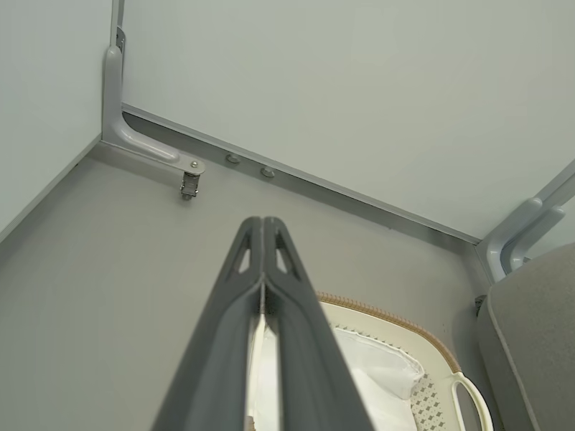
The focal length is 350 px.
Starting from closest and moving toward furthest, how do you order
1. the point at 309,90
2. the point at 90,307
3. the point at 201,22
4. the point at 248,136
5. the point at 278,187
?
1. the point at 90,307
2. the point at 201,22
3. the point at 309,90
4. the point at 248,136
5. the point at 278,187

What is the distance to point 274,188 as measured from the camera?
34.23 inches

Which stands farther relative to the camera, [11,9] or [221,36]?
[221,36]

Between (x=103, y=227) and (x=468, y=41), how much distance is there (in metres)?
0.72

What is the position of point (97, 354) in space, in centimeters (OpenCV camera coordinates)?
(-26.1, 19.2, 45.6)

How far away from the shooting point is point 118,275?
21.50 inches

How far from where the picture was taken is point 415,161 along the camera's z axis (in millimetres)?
784

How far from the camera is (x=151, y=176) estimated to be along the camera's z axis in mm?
725

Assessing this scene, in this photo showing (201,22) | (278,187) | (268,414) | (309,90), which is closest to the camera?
(268,414)

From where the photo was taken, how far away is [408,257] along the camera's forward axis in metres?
0.88

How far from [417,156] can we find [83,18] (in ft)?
2.18

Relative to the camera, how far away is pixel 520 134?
2.400 feet

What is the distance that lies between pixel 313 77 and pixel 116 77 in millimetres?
359

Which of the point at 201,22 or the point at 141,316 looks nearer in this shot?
the point at 141,316

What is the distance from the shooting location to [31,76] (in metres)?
0.37

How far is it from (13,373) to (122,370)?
13.1cm

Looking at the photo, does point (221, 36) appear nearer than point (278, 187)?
Yes

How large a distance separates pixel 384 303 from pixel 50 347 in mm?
597

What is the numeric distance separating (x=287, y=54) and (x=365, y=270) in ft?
1.55

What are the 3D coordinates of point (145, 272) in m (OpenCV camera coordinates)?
(-0.239, 0.096, 0.571)

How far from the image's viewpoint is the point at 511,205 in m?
0.84

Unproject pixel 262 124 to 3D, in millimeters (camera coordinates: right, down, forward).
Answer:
(-54, -196, 746)

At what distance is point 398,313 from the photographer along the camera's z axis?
28.96 inches
